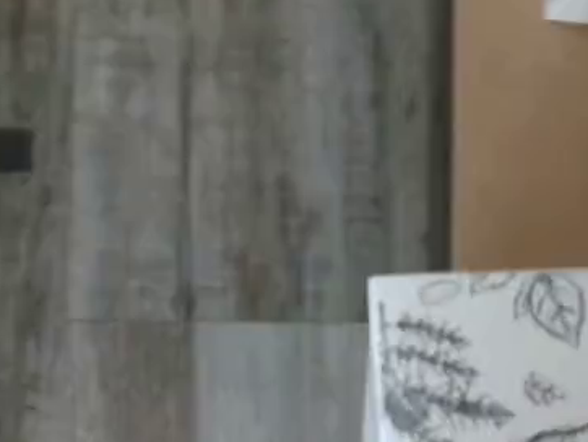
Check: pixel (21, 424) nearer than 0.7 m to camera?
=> Yes.
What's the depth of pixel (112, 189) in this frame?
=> About 0.421 m.
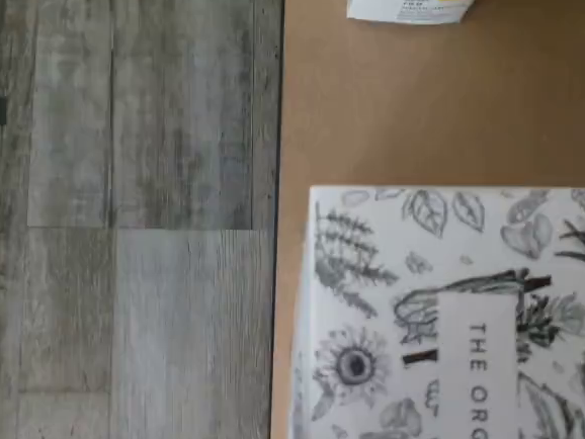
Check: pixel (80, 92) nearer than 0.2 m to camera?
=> No.
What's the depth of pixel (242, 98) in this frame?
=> About 0.387 m.
